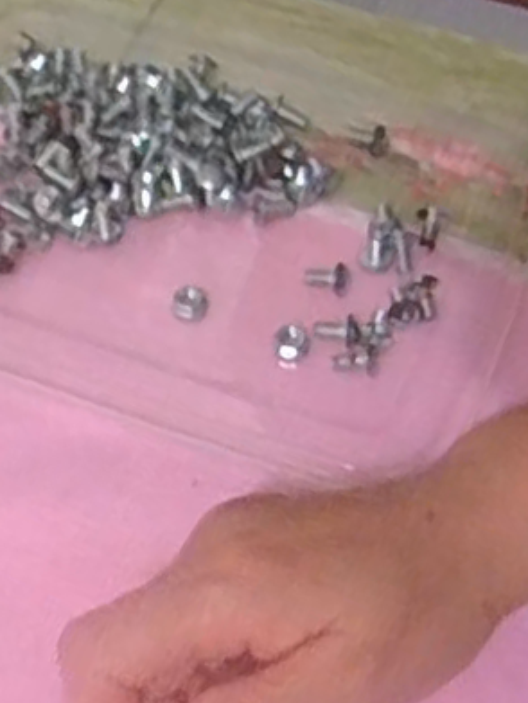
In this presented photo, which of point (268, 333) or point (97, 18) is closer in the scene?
point (268, 333)

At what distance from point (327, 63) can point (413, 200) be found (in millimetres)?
78

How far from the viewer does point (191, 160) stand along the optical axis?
384 millimetres

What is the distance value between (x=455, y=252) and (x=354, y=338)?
2.30 inches

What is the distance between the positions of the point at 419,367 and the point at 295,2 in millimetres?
182

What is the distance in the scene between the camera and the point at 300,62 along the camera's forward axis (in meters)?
0.427

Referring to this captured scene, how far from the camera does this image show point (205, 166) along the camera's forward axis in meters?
0.383

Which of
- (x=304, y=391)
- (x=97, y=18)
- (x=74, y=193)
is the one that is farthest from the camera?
(x=97, y=18)

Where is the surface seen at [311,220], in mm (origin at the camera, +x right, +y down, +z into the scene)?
(17, -47, 381)

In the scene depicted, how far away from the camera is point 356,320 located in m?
0.348

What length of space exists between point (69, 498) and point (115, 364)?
0.160ft

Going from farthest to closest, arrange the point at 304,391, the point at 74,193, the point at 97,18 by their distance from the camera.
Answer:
the point at 97,18, the point at 74,193, the point at 304,391

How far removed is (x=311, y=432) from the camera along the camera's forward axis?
1.096ft

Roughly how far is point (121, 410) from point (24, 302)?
0.055 metres

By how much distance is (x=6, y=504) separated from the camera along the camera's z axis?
1.070 ft

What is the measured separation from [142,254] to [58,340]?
44mm

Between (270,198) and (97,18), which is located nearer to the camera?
(270,198)

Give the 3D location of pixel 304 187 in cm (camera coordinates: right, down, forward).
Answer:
(1.4, -5.8, 38.3)

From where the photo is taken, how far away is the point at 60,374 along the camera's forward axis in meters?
0.349

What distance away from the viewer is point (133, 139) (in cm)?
39.3

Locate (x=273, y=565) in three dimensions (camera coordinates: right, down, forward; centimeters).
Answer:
(0.2, 4.8, 23.9)

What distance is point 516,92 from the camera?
16.72 inches

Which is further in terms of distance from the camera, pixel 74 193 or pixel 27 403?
pixel 74 193
